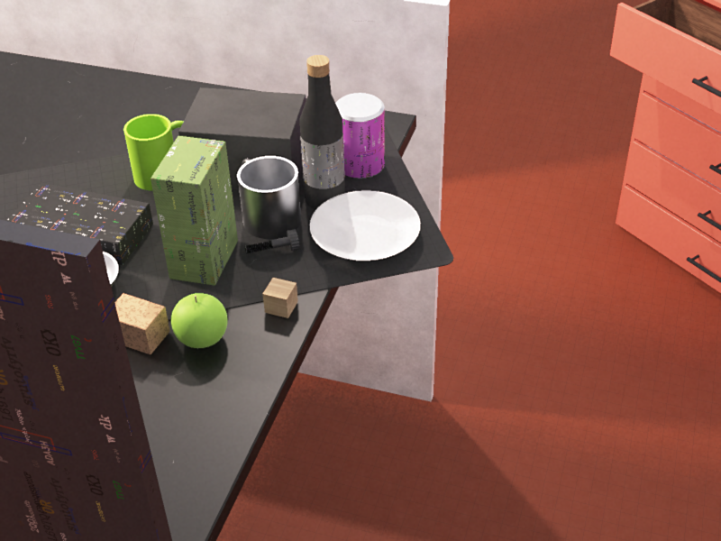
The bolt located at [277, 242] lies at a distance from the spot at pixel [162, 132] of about 0.28 meters.
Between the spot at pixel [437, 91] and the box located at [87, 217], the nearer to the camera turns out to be the box located at [87, 217].
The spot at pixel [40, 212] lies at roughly 1.46 meters from the camera.
